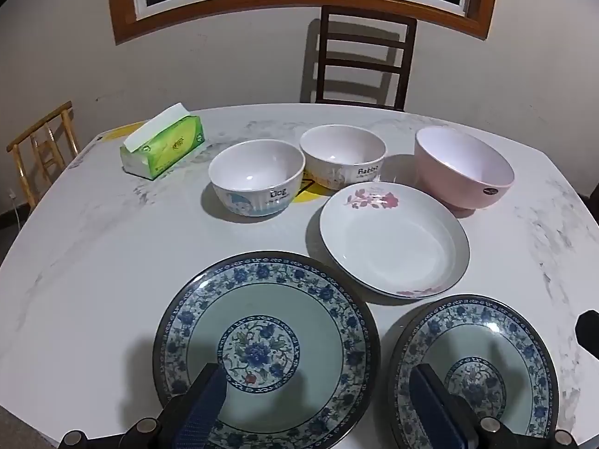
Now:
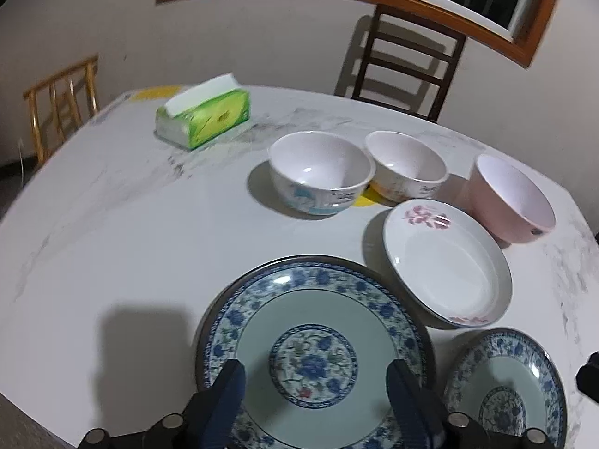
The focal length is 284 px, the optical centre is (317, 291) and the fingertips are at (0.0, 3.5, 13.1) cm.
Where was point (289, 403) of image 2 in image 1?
[236, 390]
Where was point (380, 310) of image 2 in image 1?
[320, 293]
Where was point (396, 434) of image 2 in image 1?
[341, 414]
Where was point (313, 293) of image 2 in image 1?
[255, 287]
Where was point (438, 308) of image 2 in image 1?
[383, 284]
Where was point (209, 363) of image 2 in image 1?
[165, 359]
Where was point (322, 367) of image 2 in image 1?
[265, 353]
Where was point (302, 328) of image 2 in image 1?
[246, 320]
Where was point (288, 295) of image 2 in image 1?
[232, 292]
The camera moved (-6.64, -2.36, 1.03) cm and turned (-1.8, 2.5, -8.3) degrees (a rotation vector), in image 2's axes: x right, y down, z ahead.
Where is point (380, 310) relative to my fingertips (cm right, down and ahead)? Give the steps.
In image 1: (320, 293)
Lens distortion: small
With the camera's turn undone = (320, 293) rotated by (1.8, -2.5, 8.3) degrees = (308, 284)
Disparity in x = 308 − 380 = -72 px
Pixels from centre = 308 − 317 = -9 px
Depth = (focal length × move right − pixels from centre × move ahead) ÷ disparity = (284 × (-6.64) − (-9) × 1.03) ÷ (-72) = (-1885.76 − (-9.27)) ÷ (-72) = -1876.49 ÷ (-72) = 26.1 cm
Right of the camera = (x − centre x) × depth ÷ focal length = (380 − 317) × 26.1 ÷ 284 = 5.8 cm
Down from the camera = (y − centre y) × depth ÷ focal length = (310 − 291) × 26.1 ÷ 284 = 1.7 cm
Offset = (right, down, depth) − fingertips = (5.8, 1.7, 26.1) − (0.0, 3.5, 13.1) = (5.8, -1.8, 13.0) cm
Between the fingers? no
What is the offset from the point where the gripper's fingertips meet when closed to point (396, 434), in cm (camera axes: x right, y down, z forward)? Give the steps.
In image 1: (341, 414)
Lens distortion: too large to triangulate
Depth ≈ 19.9 cm
Right of the camera ≈ 6.2 cm
Down from the camera ≈ 11.3 cm
Offset = (right, down, depth) − fingertips = (6.2, 11.3, 19.9) − (0.0, 3.5, 13.1) = (6.2, 7.8, 6.8) cm
Between the fingers? no
